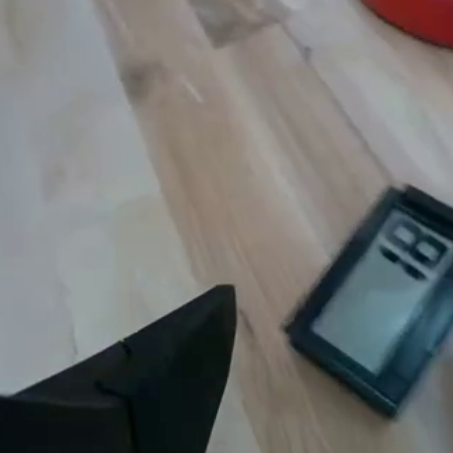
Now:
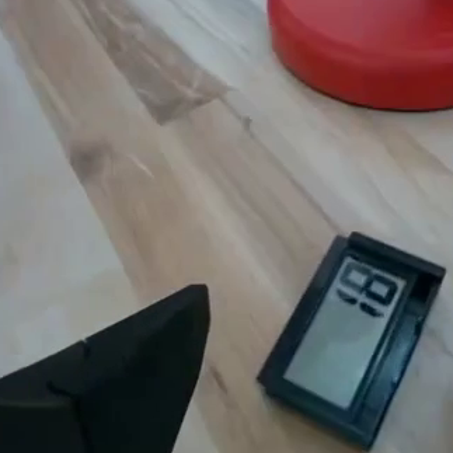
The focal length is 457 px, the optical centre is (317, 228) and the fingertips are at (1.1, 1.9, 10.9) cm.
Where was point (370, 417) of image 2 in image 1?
[398, 384]
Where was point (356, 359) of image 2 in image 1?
[389, 321]
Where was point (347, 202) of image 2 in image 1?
[403, 149]
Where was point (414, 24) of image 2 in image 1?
out of view
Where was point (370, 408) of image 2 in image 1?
[399, 375]
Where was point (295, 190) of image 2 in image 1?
[349, 130]
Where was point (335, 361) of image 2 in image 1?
[368, 321]
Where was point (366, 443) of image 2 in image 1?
[390, 412]
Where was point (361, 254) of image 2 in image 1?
[411, 209]
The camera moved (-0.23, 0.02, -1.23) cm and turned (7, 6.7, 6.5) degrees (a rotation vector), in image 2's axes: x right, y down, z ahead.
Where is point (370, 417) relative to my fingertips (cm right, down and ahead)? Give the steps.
Same point in image 1: (398, 384)
Lens distortion: small
With the camera's turn undone = (398, 384) rotated by (-7, -6.7, -6.5) degrees = (367, 438)
Shift in y = 438 − 417 = 21 px
Pixels from centre = 438 − 228 = 210 px
Depth = (focal length × move down − pixels from centre × move ahead) / shift = (457 × 0.02 − 210 × (-1.23)) / 21 = (9.14 − (-258.3)) / 21 = 267.44 / 21 = 12.7 cm
Right of the camera = (x − centre x) × depth / focal length = (370 − 317) × 12.7 / 457 = 1.5 cm
Down from the camera = (y − centre y) × depth / focal length = (417 − 228) × 12.7 / 457 = 5.3 cm
From the fingertips = (right, down, depth) − fingertips = (1.5, 5.3, 12.7) − (1.1, 1.9, 10.9) = (0.4, 3.4, 1.8) cm
Would the fingertips close on that exact spot? no
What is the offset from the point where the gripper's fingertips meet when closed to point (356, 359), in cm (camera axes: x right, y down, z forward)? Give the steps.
Same point in image 1: (389, 321)
Lens distortion: small
With the camera's turn undone = (389, 321) rotated by (-7, -6.7, -6.5) degrees = (350, 373)
Shift in y = 373 − 359 = 14 px
Pixels from centre = 373 − 228 = 145 px
Depth = (focal length × move down − pixels from centre × move ahead) / shift = (457 × 0.02 − 145 × (-1.23)) / 14 = (9.14 − (-178.35)) / 14 = 187.49 / 14 = 13.4 cm
Right of the camera = (x − centre x) × depth / focal length = (356 − 317) × 13.4 / 457 = 1.1 cm
Down from the camera = (y − centre y) × depth / focal length = (359 − 228) × 13.4 / 457 = 3.8 cm
From the fingertips = (right, down, depth) − fingertips = (1.1, 3.8, 13.4) − (1.1, 1.9, 10.9) = (0.0, 1.9, 2.5) cm
Would the fingertips close on that exact spot? no
